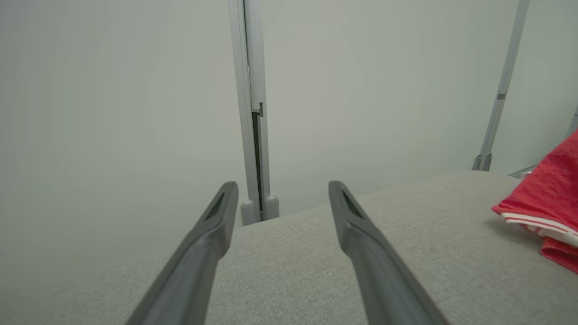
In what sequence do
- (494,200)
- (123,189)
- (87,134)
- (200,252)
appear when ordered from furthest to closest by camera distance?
(123,189)
(87,134)
(494,200)
(200,252)

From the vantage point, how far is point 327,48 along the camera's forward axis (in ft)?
1.957

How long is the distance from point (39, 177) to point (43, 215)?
0.294 feet

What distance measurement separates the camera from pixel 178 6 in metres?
0.455

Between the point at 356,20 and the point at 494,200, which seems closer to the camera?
the point at 494,200

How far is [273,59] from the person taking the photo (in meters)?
0.557

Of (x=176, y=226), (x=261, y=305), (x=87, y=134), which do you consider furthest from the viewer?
(x=176, y=226)

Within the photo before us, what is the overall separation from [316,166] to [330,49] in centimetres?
32.5

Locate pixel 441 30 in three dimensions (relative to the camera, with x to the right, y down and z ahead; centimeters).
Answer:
(47.7, -41.2, 70.9)

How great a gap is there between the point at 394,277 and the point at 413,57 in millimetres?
814

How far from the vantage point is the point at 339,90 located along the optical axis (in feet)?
2.125

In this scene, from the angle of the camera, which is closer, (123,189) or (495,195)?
(495,195)

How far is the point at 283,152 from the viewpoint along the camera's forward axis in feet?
2.119

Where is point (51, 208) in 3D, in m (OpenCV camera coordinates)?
(-0.517, 0.099, 0.469)

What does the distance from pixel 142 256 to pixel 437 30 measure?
0.937 meters

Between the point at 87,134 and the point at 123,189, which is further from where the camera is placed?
the point at 123,189

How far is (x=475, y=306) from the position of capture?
18.5cm

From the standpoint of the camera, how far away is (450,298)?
195 millimetres

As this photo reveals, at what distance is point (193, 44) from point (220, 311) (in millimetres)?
500

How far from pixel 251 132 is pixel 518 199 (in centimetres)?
52.2

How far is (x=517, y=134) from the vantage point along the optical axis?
1.049 m

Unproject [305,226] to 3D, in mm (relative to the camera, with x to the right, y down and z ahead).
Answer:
(23, 92, 322)

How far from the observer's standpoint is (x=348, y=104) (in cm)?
67.4
